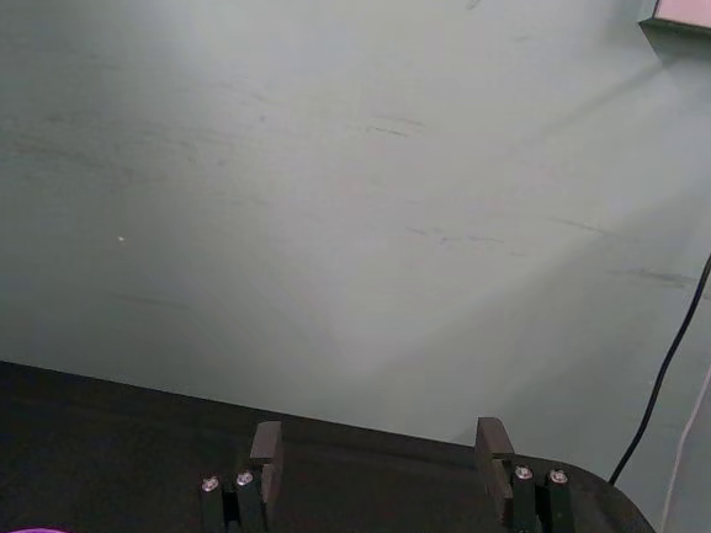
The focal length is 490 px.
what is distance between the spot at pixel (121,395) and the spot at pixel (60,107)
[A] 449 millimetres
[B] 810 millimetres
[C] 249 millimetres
A
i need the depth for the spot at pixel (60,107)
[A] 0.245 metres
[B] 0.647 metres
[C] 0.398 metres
B
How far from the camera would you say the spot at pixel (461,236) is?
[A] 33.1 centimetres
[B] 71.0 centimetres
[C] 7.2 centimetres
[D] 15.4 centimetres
B
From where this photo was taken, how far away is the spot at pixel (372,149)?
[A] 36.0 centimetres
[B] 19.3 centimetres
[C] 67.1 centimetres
C
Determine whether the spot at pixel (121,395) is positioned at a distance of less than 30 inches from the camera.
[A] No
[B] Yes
B
